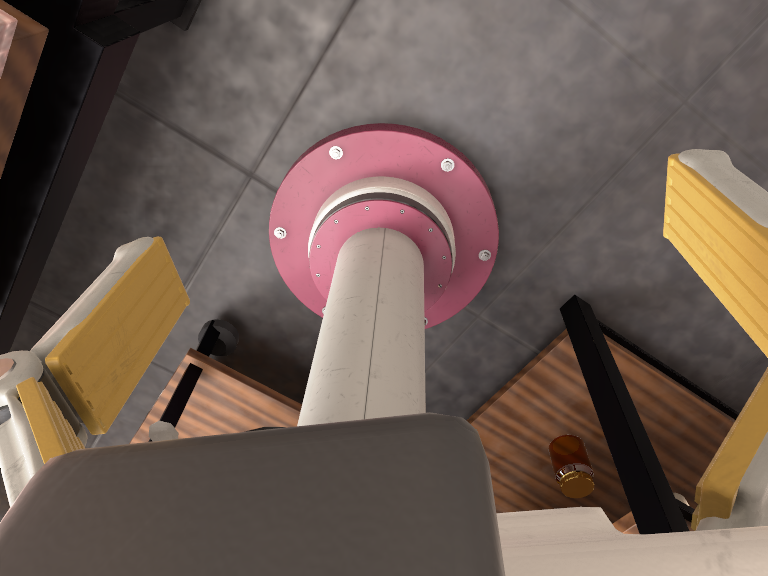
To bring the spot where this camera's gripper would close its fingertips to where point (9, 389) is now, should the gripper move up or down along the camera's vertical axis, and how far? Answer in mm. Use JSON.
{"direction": "down", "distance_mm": 37}

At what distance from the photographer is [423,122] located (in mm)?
1125

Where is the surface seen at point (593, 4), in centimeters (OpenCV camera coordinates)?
(35.9, -48.6, 100.1)

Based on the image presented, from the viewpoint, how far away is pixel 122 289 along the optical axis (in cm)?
15.3

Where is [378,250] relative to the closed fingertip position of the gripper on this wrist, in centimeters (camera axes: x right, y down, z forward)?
(-1.6, -5.0, 84.8)

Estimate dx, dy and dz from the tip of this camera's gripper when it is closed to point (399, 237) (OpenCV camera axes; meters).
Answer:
(0.022, -0.077, 0.907)

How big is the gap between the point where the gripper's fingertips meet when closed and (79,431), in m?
0.099

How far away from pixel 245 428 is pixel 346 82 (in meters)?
0.772

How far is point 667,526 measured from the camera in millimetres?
817

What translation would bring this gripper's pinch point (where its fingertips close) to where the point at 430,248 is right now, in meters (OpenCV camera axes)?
(0.082, -0.059, 0.941)

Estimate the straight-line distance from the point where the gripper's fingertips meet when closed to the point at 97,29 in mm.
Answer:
648

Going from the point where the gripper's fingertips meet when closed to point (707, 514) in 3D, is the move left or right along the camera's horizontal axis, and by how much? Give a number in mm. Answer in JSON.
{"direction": "right", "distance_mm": 35}

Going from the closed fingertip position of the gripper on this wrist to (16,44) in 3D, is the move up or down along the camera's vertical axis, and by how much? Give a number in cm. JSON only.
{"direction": "up", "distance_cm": 19.1}

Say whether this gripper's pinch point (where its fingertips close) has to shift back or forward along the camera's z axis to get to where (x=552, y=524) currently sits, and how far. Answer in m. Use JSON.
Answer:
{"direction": "back", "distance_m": 0.114}

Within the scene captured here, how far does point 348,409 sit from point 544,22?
2.502 ft

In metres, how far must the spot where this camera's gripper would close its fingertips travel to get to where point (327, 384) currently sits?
0.595

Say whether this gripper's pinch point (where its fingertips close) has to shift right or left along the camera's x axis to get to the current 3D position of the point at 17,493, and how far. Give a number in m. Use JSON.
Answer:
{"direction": "left", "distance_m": 0.071}

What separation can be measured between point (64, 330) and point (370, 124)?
1.043 meters

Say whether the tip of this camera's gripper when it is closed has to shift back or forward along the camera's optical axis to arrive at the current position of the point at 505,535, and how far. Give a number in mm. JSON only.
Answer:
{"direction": "back", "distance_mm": 115}

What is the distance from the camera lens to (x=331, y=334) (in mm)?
845
